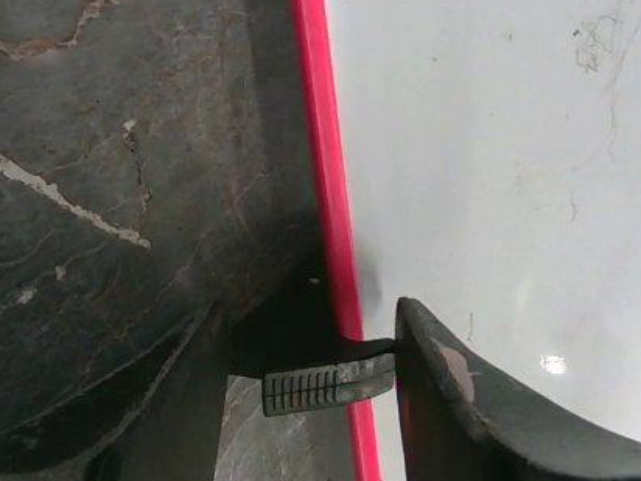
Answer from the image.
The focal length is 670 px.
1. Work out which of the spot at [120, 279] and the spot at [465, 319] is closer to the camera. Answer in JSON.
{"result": "spot at [120, 279]"}
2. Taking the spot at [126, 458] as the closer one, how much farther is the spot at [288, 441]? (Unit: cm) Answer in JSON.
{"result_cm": 12.0}
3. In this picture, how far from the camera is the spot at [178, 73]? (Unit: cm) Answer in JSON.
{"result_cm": 13.0}
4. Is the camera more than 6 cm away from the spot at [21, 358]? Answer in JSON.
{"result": true}
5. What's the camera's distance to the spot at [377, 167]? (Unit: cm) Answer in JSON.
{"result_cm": 14.0}
